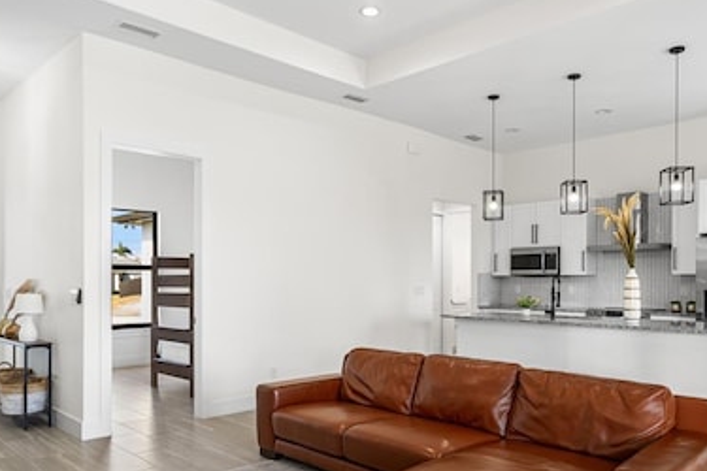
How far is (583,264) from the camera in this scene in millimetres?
7793

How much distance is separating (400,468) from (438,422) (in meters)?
0.53

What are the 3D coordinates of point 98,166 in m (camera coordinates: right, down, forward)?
(-2.05, -0.54, 4.89)

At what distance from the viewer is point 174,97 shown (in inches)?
213

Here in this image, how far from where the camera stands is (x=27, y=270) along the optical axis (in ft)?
19.5

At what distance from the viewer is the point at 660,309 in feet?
24.2

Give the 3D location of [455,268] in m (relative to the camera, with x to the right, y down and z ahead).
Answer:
(1.77, 0.59, 10.24)

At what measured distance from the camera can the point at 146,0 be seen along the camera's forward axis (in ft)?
14.7

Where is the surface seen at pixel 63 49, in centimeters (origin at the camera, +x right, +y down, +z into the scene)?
(-247, -156, 525)

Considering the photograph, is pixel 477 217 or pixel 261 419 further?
pixel 477 217

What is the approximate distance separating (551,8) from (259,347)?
3.94 m

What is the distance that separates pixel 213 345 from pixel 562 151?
18.6ft

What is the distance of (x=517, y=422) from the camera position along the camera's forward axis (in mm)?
3249

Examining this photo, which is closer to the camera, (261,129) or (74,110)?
(74,110)

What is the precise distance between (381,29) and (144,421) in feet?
13.4

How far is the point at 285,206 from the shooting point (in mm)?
6211

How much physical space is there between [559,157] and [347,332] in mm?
4136

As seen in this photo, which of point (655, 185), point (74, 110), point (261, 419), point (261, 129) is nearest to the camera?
point (261, 419)

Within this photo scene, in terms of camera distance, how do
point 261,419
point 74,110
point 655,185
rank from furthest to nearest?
1. point 655,185
2. point 74,110
3. point 261,419

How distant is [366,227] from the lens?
278 inches

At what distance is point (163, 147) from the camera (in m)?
5.30

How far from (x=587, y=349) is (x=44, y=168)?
17.2 feet

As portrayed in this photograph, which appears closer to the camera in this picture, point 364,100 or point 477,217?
point 364,100
